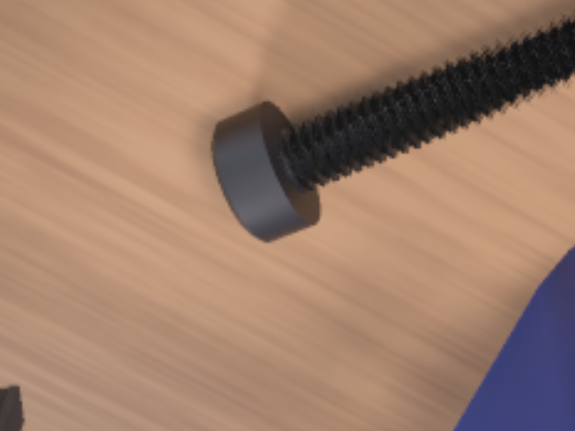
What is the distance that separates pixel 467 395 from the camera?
267 mm

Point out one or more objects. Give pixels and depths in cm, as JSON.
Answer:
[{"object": "bolt", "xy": [420, 110], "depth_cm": 21.1}]

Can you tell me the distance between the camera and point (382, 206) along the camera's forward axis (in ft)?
0.810

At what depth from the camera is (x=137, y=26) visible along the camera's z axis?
23.5 centimetres

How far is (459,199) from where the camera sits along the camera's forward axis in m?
0.243

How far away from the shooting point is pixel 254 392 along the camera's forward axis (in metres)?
0.276

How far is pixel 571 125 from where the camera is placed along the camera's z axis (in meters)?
0.232

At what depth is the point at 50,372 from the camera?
28.2cm
